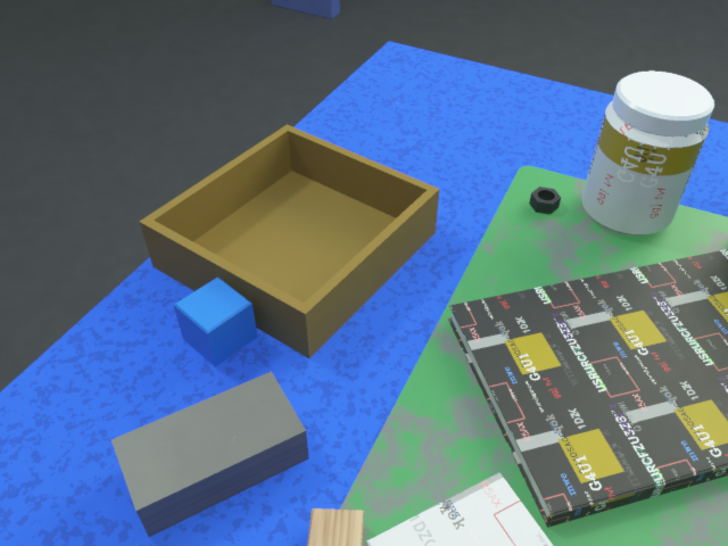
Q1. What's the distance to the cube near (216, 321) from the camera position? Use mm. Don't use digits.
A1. Three hundred eighty-seven millimetres

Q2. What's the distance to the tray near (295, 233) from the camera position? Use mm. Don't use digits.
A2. Four hundred eighty-six millimetres

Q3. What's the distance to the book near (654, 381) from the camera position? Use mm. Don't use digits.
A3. Three hundred seventy-eight millimetres

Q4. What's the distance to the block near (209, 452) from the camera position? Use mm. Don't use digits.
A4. Three hundred thirty-three millimetres

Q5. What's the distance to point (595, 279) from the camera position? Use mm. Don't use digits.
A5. Four hundred thirty-seven millimetres

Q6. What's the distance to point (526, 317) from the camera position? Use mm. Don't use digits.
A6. Four hundred thirteen millimetres

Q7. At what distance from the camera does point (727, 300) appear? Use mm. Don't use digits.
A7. Four hundred twenty-three millimetres

